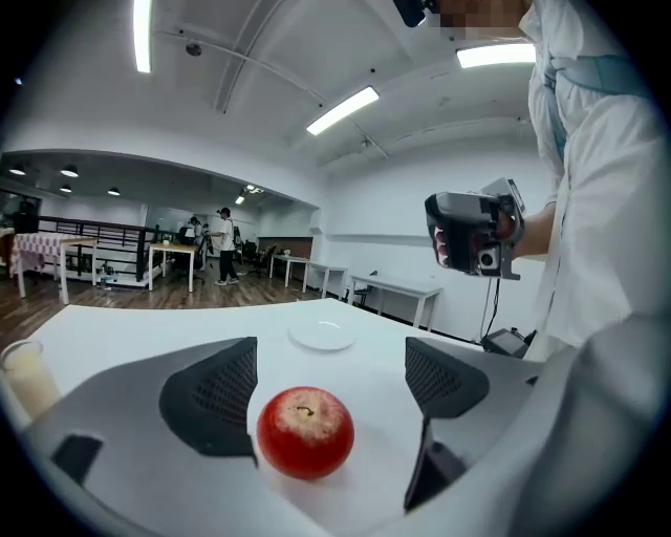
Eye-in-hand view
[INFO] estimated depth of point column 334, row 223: 3.70 metres
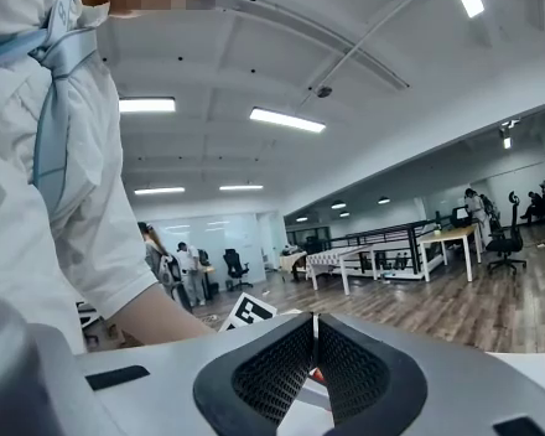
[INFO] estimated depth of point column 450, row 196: 4.68 metres
